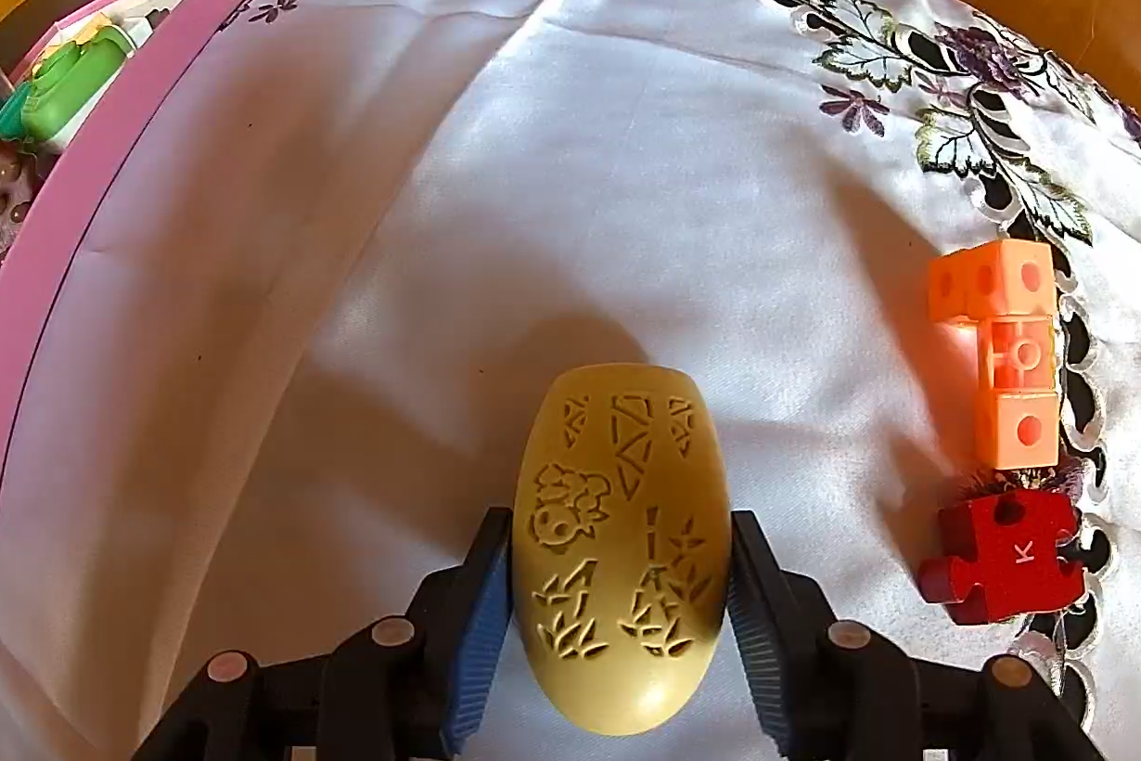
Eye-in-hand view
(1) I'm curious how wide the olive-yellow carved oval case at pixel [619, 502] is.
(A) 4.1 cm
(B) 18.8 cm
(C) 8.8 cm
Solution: (A) 4.1 cm
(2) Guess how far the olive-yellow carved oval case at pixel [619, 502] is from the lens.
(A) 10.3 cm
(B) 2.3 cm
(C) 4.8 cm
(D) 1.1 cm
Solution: (A) 10.3 cm
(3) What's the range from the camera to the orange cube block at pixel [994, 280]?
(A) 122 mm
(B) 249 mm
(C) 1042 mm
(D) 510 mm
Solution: (A) 122 mm
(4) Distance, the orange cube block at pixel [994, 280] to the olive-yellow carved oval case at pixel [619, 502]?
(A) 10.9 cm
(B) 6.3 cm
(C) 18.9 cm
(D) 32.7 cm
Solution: (A) 10.9 cm
